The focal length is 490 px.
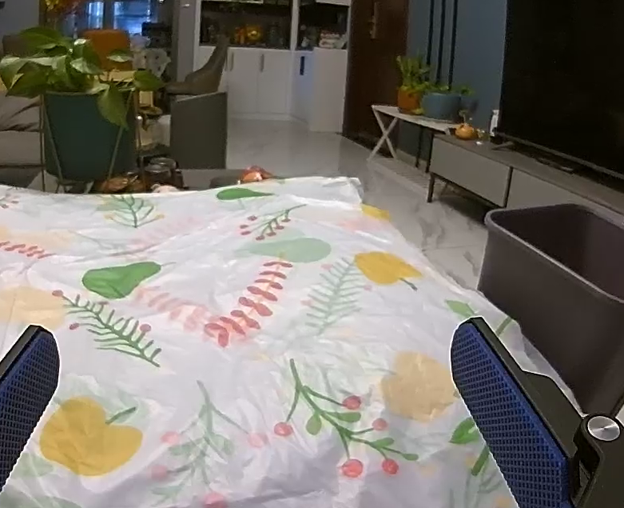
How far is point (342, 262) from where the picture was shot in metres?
0.486

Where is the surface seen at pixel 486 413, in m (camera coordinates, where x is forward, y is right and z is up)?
(0.101, 0.039, -0.036)

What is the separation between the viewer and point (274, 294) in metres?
0.440

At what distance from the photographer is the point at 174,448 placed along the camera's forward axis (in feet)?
0.908

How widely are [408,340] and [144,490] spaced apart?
229 mm

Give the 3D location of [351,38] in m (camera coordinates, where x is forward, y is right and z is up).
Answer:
(4.459, 0.420, 2.100)

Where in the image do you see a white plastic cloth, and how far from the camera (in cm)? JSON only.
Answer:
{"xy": [182, 326], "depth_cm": 39.8}

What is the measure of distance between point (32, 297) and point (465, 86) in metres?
2.993

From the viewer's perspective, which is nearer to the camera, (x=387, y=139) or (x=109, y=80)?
(x=109, y=80)

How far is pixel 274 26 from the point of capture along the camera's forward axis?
15.880ft

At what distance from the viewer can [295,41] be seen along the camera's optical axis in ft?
15.921

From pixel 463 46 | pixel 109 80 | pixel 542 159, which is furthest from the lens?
pixel 463 46

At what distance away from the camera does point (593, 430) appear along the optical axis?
0.073 m

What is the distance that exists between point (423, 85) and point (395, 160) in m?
0.785

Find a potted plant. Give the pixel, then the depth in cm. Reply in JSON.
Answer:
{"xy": [78, 86], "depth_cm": 67.3}

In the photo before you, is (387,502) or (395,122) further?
(395,122)

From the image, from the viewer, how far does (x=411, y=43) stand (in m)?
3.416

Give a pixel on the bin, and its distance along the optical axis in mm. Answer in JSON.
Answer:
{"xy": [582, 294], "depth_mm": 411}

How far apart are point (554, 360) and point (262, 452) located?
0.322 m

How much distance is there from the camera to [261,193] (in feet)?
2.311
